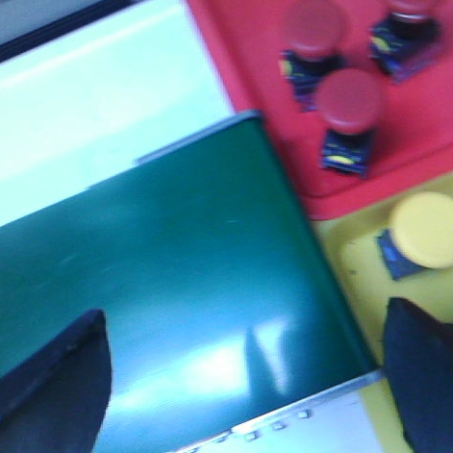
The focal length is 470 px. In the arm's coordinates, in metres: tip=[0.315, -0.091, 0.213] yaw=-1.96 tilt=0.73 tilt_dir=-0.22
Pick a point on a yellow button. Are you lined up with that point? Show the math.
Yellow button: at (431, 227)
Going straight down, the gripper lands at: (290, 364)
Offset right in the picture ≈ 0.073 m
Offset up in the picture ≈ 0.061 m
Picture right, in the arm's axes = (cos(yaw), sin(yaw)) = (cos(-1.96), sin(-1.96)) = (-0.379, -0.925)
Picture up, in the arm's axes = (-sin(yaw), cos(yaw)) = (0.925, -0.379)
Move = offset right · picture right + offset up · picture up = 0.073 · (-0.379, -0.925) + 0.061 · (0.925, -0.379) = (0.029, -0.091) m
Target = tip + move = (0.315, -0.091) + (0.029, -0.091) = (0.344, -0.182) m
Length of the move = √(0.029² + (-0.091)²) = 0.096 m
Lined up (within 0.02 m)? 0.096 ≥ 0.02, so no
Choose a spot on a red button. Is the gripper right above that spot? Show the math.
Red button: at (315, 22)
Going straight down, the gripper lands at: (290, 364)
Offset right in the picture ≈ 0.026 m
Offset up in the picture ≈ 0.186 m
Picture right, in the arm's axes = (cos(yaw), sin(yaw)) = (cos(-1.96), sin(-1.96)) = (-0.379, -0.925)
Picture up, in the arm's axes = (-sin(yaw), cos(yaw)) = (0.925, -0.379)
Move = offset right · picture right + offset up · picture up = 0.026 · (-0.379, -0.925) + 0.186 · (0.925, -0.379) = (0.162, -0.095) m
Target = tip + move = (0.315, -0.091) + (0.162, -0.095) = (0.477, -0.186) m
Length of the move = √(0.162² + (-0.095)²) = 0.188 m
Lined up (within 0.02 m)? 0.188 ≥ 0.02, so no
